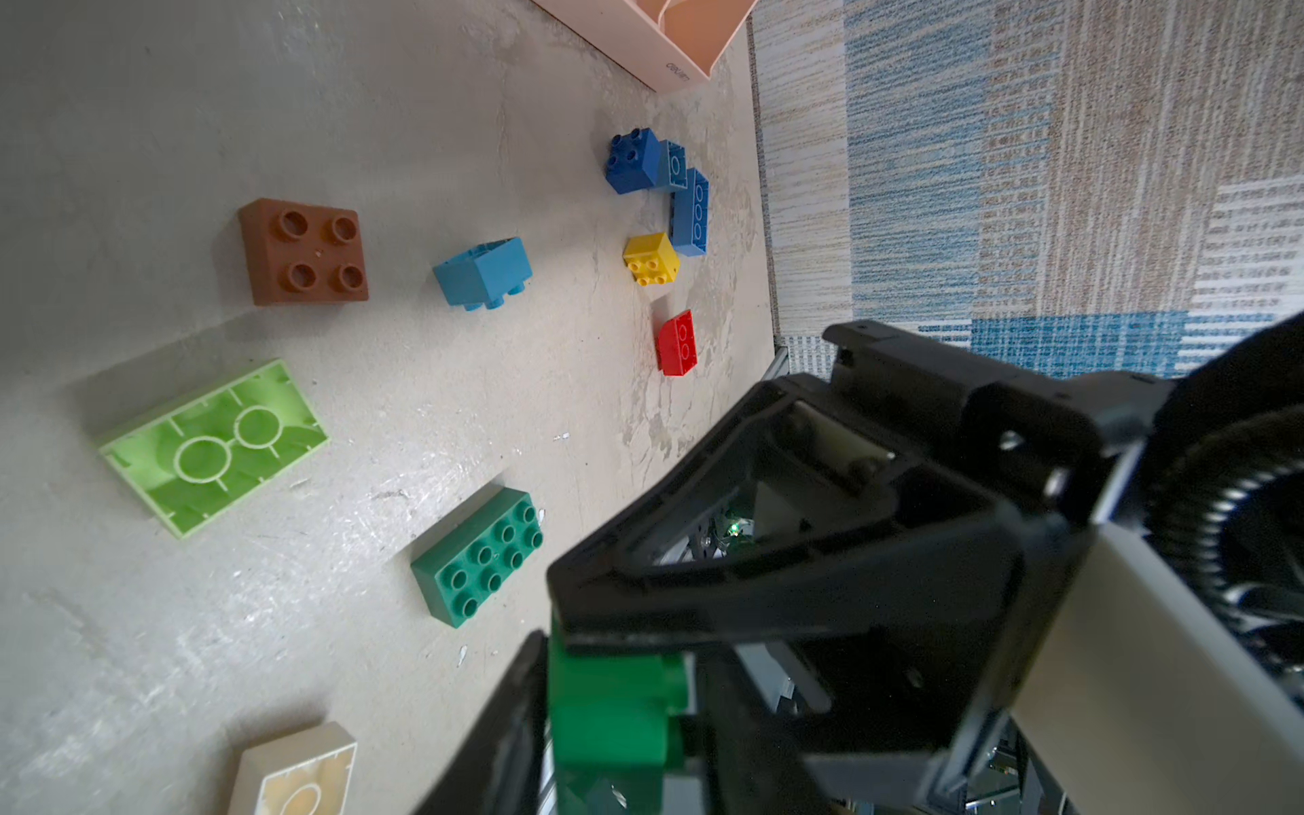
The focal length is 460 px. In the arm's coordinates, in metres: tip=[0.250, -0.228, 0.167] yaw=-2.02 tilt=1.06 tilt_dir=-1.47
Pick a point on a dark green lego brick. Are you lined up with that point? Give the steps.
Dark green lego brick: pixel (612, 704)
Going straight down, the gripper lands at: (317, 538)
Error right in the image ≈ -0.015 m (measured in the arm's xy plane; from this camera angle, the point appears right of the landing spot)
Error up in the image ≈ -0.001 m
Image right, in the arm's axes = (cos(yaw), sin(yaw)) = (cos(-2.02), sin(-2.02)) = (-0.434, -0.901)
Image up, in the arm's axes = (-sin(yaw), cos(yaw)) = (0.901, -0.434)
Move = error right × image right + error up × image up = -0.015 × (-0.434, -0.901) + (-0.001) × (0.901, -0.434) = (0.006, 0.014) m
New position = tip + move = (0.250, -0.228) + (0.006, 0.014) = (0.256, -0.214) m
Distance to move = √(0.006² + 0.014²) = 0.015 m
Lined up (within 0.02 m)? 0.015 < 0.02, so yes
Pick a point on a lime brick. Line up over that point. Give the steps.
Lime brick: pixel (212, 446)
Going straight down, the gripper lands at: (317, 538)
Error right in the image ≈ -0.035 m
Error up in the image ≈ 0.036 m
Image right, in the arm's axes = (cos(yaw), sin(yaw)) = (cos(-2.02), sin(-2.02)) = (-0.434, -0.901)
Image up, in the arm's axes = (-sin(yaw), cos(yaw)) = (0.901, -0.434)
Move = error right × image right + error up × image up = -0.035 × (-0.434, -0.901) + 0.036 × (0.901, -0.434) = (0.048, 0.016) m
New position = tip + move = (0.250, -0.228) + (0.048, 0.016) = (0.298, -0.212) m
Distance to move = √(0.048² + 0.016²) = 0.051 m
Already lined up (within 0.02 m)? 0.051 ≥ 0.02, so no
